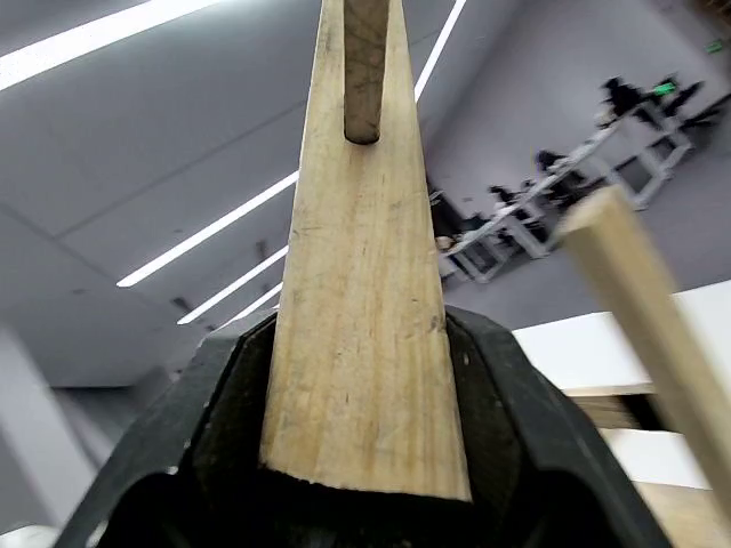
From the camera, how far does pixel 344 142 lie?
0.114 meters

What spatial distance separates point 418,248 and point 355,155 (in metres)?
0.040

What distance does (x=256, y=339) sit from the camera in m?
0.074

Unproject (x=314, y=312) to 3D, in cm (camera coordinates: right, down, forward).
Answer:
(-1.2, 0.4, 8.5)

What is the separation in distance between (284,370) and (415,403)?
29 mm

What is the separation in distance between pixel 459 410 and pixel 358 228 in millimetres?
55

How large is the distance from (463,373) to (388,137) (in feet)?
0.271

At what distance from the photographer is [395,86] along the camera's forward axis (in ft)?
0.422

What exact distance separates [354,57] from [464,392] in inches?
3.66

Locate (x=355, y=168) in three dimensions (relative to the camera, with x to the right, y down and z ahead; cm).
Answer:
(-0.2, -4.0, 10.9)

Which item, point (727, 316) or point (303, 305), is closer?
point (303, 305)

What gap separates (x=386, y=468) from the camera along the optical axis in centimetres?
6.7

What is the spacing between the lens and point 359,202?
10.3cm

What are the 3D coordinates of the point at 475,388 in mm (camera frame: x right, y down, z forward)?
(21, 18, 66)

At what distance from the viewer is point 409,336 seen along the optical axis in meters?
0.081

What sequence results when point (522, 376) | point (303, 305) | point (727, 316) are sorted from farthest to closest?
point (727, 316), point (303, 305), point (522, 376)

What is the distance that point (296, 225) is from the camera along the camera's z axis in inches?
3.92

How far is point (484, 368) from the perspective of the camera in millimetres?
62

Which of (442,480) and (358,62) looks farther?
(358,62)

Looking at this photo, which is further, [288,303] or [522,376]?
[288,303]

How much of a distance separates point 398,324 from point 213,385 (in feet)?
0.138

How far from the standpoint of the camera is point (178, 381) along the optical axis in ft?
0.198

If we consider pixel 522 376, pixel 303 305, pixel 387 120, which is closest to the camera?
pixel 522 376
